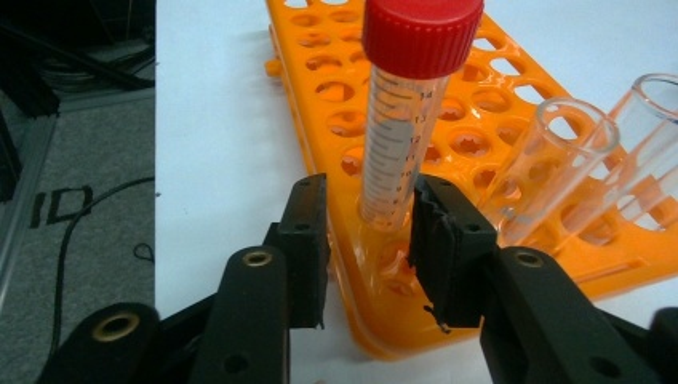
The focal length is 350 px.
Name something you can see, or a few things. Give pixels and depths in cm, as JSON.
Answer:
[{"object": "red-capped tube", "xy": [403, 120], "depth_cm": 6.6}, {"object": "orange rack", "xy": [480, 144], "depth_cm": 14.4}]

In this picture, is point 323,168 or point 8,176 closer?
point 323,168

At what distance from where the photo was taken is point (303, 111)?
154 millimetres

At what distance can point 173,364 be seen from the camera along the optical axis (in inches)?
2.46

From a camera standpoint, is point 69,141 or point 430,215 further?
point 69,141

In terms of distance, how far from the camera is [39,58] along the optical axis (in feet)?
3.593

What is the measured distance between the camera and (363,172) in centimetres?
8.8

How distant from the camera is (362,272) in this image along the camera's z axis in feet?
0.354

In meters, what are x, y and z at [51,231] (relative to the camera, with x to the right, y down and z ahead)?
(-0.741, 0.099, 0.887)

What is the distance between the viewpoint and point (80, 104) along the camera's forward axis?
46.02 inches

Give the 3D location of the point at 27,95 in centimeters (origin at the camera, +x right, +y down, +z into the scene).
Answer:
(-96.7, -30.3, 107.1)

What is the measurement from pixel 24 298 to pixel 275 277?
1030 mm

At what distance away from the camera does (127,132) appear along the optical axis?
109.6cm

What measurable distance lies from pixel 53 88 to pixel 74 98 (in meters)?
0.067

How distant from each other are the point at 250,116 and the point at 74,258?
2.894 ft

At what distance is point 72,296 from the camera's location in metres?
0.787

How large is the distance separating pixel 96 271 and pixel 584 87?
0.988 metres

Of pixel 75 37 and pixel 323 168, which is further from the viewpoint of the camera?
pixel 75 37
